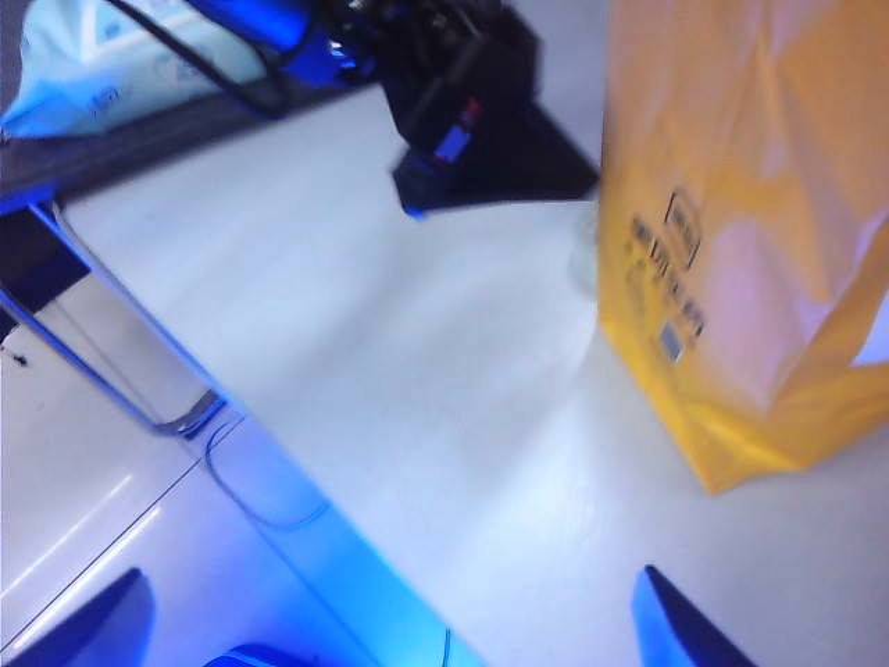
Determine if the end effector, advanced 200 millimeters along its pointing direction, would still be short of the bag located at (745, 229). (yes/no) no
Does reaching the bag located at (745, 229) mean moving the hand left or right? right
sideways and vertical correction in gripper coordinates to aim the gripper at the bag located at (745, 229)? 78 millimeters to the right, then 22 millimeters up
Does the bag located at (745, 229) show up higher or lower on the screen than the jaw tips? higher
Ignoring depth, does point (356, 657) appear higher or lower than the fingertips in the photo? lower
